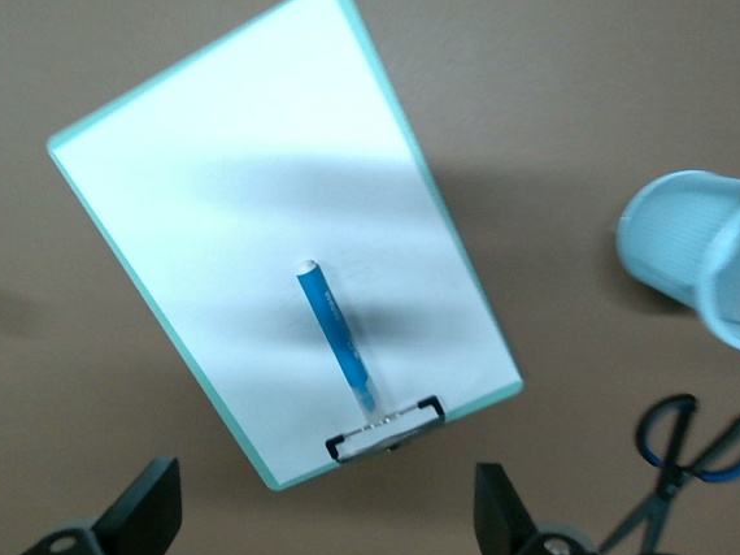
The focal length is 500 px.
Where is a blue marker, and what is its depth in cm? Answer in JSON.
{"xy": [320, 296], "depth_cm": 34.7}
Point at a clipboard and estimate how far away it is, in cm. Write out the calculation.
Location: (265, 156)
Opposite edges: (191, 55), (367, 436)
Apparent span = sqrt((367 - 191)^2 + (436 - 55)^2) = 420 px
Physical span: about 29.4 cm
Depth = focal length * physical span / apparent span = 500 * 29.4 / 420 = 35.0 cm
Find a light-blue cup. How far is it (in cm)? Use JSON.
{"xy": [697, 230], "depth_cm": 26.5}
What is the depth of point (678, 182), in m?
0.32
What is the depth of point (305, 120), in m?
0.33
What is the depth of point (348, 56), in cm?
31.3
